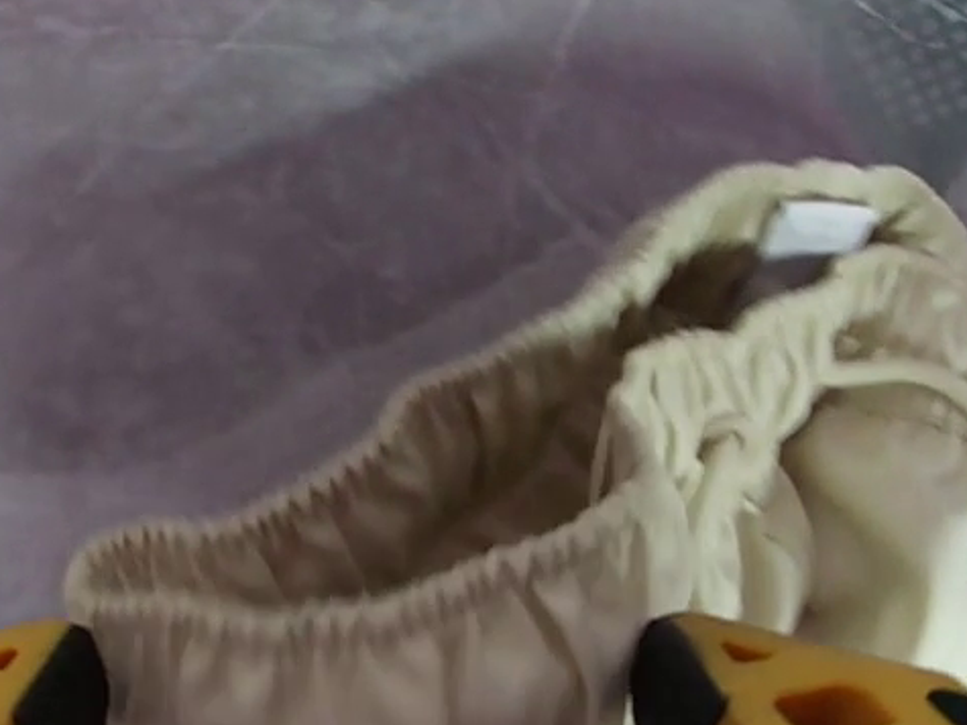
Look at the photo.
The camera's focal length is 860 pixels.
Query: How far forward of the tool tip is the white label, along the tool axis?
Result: 88 millimeters.
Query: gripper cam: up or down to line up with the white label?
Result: Up.
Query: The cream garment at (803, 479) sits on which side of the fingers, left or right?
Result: Right.
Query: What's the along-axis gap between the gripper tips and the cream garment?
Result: 59 millimeters.
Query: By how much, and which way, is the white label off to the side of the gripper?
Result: Right: 93 millimeters.
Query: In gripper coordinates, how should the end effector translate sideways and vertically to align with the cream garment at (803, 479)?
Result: Right: 89 millimeters, down: 33 millimeters.
